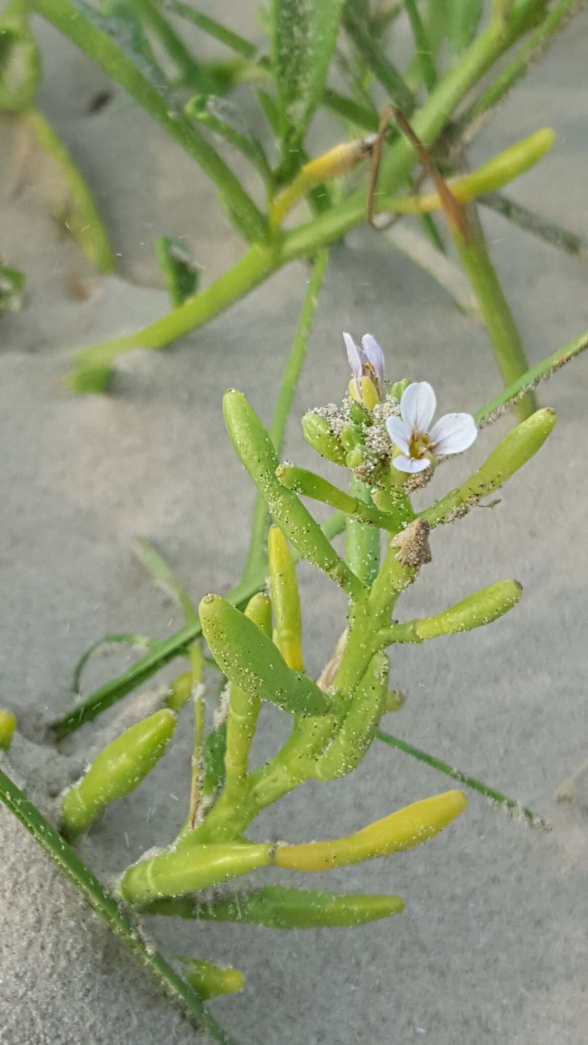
In terms of distance to the camera, between point 541,477 and the green seed pod at 286,908 the larger belongs to point 541,477.
Between point 433,689 and the grass blade at 466,779, the greater distance from the camera belongs to point 433,689.
The range from the camera to point 532,614 is 15.5 cm.
From the viewpoint of this photo, point 142,562 is 16.3 cm away.
